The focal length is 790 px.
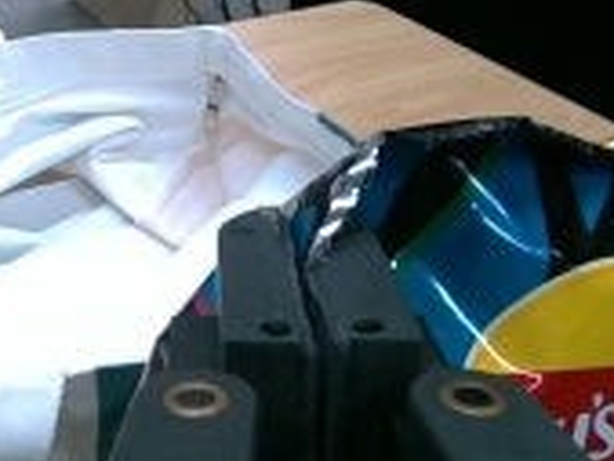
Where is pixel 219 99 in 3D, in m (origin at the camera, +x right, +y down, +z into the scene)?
(-0.047, -0.069, 0.413)

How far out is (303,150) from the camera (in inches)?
14.86

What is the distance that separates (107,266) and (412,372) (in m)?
0.300

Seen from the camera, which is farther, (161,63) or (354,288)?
(161,63)

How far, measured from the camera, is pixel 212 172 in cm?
40.4

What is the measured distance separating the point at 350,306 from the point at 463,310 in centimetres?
3.5

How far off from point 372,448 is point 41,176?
331 millimetres

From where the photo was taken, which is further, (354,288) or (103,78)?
(103,78)

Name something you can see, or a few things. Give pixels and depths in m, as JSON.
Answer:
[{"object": "chip bag", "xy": [601, 321], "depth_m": 0.118}]

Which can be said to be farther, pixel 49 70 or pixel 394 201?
pixel 49 70

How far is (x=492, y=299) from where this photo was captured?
11.7cm

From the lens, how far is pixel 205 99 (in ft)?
1.364

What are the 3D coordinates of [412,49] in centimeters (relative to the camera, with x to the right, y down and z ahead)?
(7.1, -12.7, 56.2)

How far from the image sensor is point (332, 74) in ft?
1.817

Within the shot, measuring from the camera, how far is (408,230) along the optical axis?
0.117 m

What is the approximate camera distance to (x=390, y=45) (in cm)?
57.0

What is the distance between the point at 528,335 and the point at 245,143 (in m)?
0.299

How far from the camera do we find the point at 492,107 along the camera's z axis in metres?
0.494
